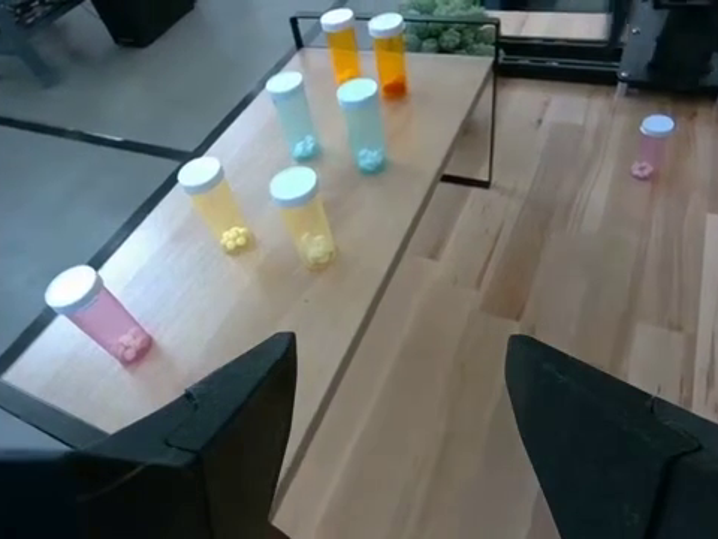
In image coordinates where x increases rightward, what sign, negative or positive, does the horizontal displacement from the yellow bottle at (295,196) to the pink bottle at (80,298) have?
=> Negative.
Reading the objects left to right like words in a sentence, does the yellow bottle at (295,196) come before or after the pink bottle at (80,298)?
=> After.
